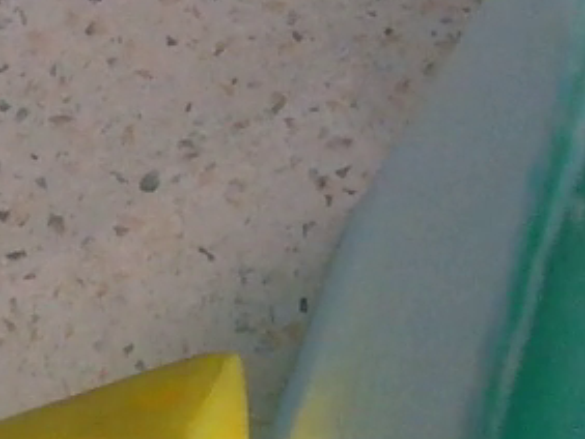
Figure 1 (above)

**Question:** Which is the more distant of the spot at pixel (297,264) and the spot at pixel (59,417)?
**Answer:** the spot at pixel (297,264)

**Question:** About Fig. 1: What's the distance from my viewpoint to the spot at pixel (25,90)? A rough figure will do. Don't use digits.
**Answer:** five inches

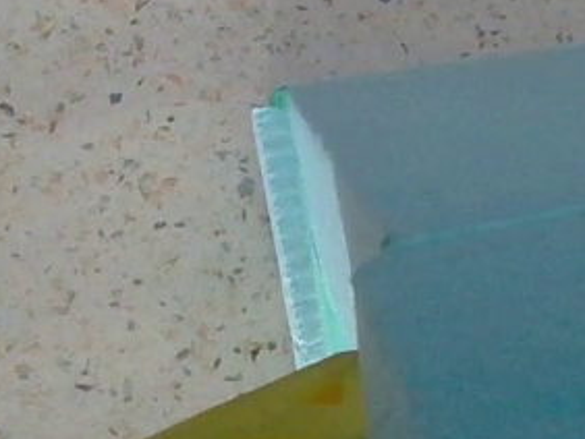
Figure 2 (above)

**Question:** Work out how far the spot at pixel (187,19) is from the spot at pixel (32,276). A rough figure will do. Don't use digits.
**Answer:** three inches

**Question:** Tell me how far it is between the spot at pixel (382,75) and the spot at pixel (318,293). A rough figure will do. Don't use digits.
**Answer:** two inches

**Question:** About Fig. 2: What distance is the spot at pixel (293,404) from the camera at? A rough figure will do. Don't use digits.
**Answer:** three inches

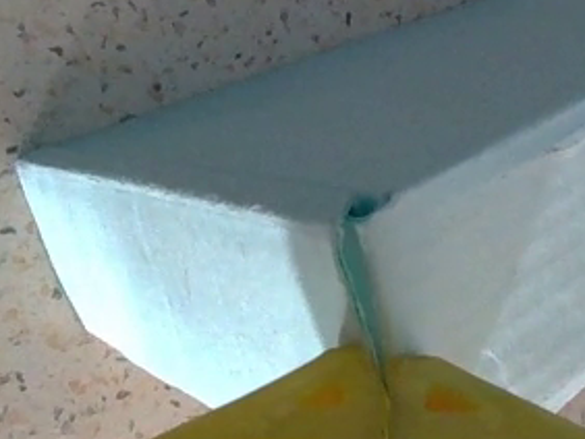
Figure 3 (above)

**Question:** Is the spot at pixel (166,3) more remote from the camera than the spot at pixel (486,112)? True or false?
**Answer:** true

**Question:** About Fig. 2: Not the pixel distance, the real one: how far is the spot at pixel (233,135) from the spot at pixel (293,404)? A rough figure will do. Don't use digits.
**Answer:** five inches

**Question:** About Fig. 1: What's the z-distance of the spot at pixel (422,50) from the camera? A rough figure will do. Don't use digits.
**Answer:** five inches

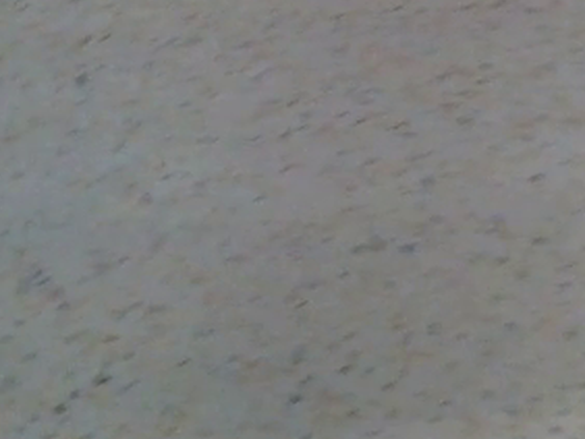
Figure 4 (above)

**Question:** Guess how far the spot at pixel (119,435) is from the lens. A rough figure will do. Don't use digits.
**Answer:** nine inches

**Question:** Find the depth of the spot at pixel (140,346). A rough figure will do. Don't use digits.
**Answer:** nine inches

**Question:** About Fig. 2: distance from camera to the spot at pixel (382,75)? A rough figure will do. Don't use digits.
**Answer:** eight inches

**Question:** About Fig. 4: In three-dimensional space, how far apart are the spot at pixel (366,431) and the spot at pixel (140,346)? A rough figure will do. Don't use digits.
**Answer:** three inches

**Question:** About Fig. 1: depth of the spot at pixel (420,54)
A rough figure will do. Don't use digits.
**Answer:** five inches

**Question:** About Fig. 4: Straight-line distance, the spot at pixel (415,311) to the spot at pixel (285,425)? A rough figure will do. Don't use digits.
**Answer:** two inches

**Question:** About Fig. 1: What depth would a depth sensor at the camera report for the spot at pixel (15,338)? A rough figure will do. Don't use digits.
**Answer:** five inches

